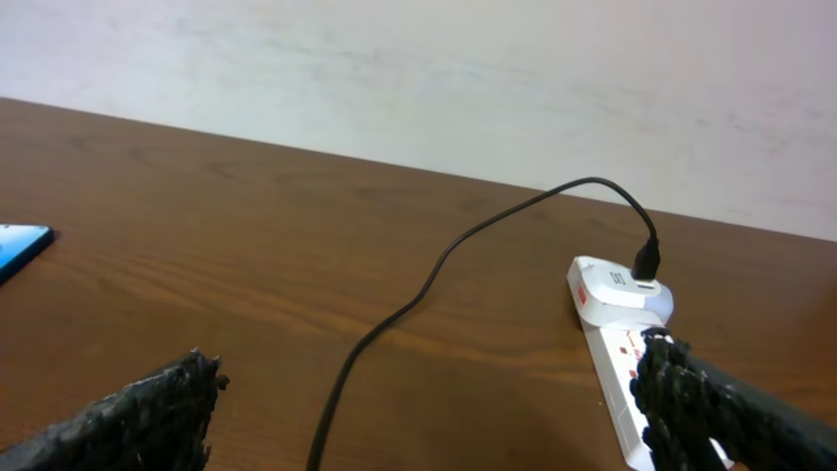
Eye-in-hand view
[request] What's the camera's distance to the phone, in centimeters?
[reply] About 35.8 cm.
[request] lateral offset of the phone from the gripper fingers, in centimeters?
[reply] 33.4 cm to the left.
